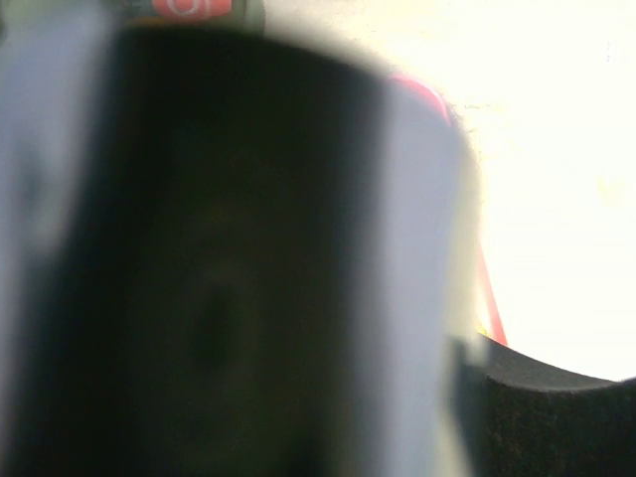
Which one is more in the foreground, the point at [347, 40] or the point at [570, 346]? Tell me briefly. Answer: Should be the point at [570, 346].
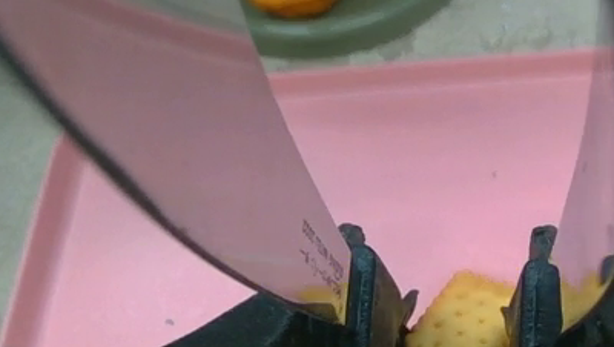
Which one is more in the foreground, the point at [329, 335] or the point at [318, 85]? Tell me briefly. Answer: Should be the point at [329, 335].
